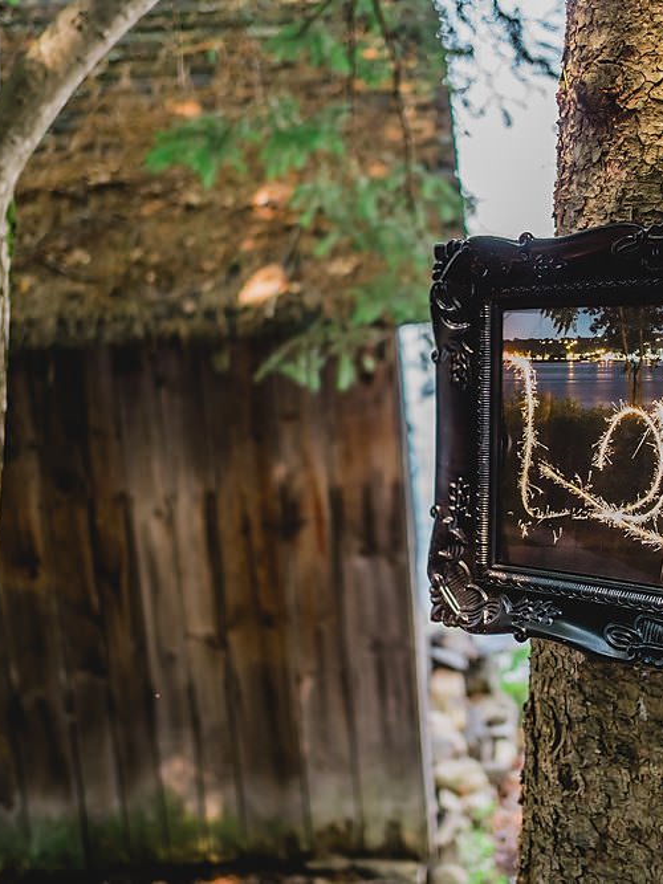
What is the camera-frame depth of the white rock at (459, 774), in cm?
477.0
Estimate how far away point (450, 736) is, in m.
5.11
